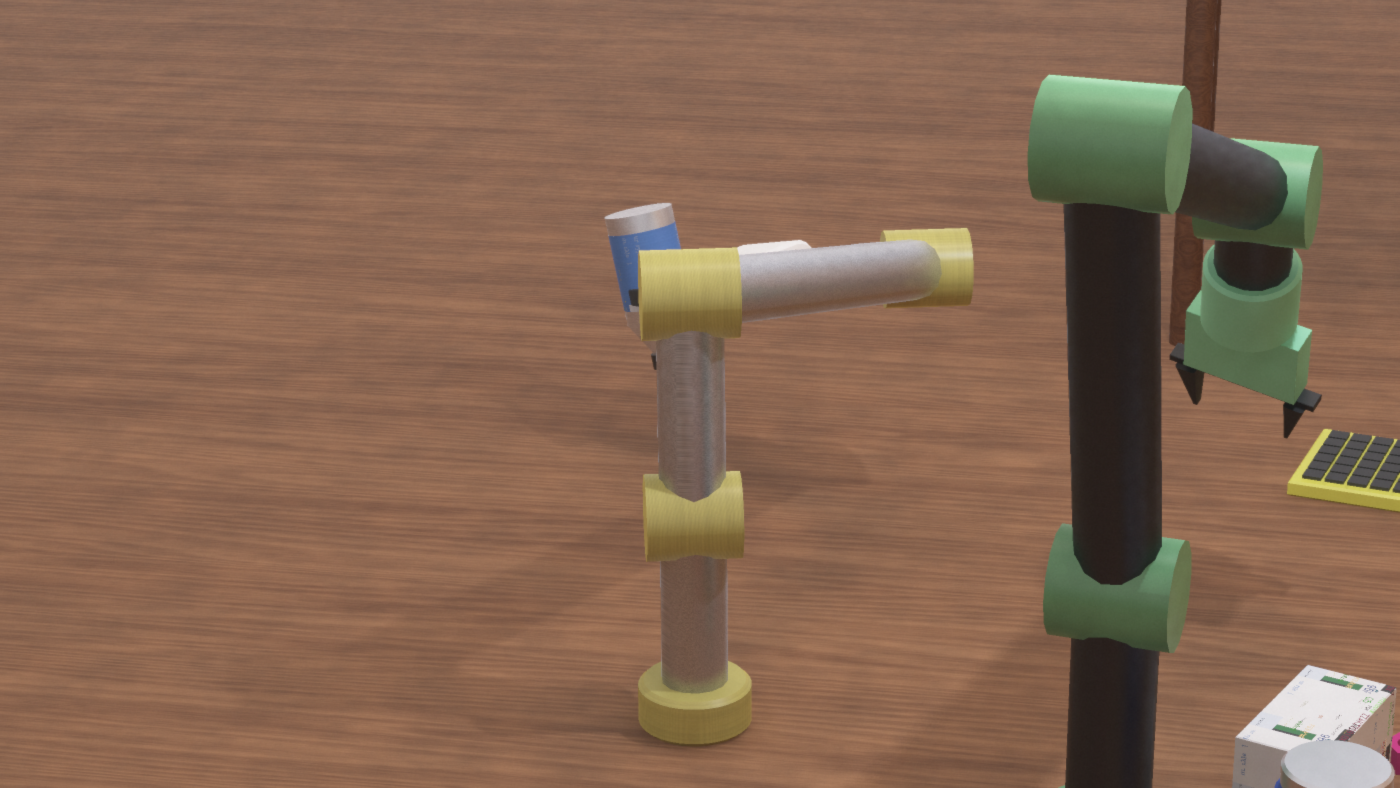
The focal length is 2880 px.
Compare the depth of the box at column 1313, row 718 and the spot at pixel column 1193, row 388; which is closer to the camera?
A) the spot at pixel column 1193, row 388
B) the box at column 1313, row 718
B
Along the viewing direction, how far away is the spot at pixel column 876, row 458?
A) 251 centimeters
B) 404 centimeters
A
Tell me how far into the scene the spot at pixel column 770, row 349 sits, measured from the camera.
A) 972 centimeters
B) 277 centimeters
C) 148 centimeters
D) 519 centimeters
B
What distance is the spot at pixel column 1369, row 467 from the camera at?
A) 129 centimeters
B) 244 centimeters
B
How much more remote from the camera is the spot at pixel column 5, row 311 than the spot at pixel column 928, row 517?
A) 50 centimeters
B) 85 centimeters
C) 30 centimeters
A
Tell me how far into the scene the spot at pixel column 945, row 357 sits, measured from the camera.
A) 136 centimeters
B) 274 centimeters
B
How far is the spot at pixel column 928, row 517 to the box at column 1313, row 718?
A) 55 centimeters
B) 163 centimeters
C) 95 centimeters
D) 281 centimeters
A
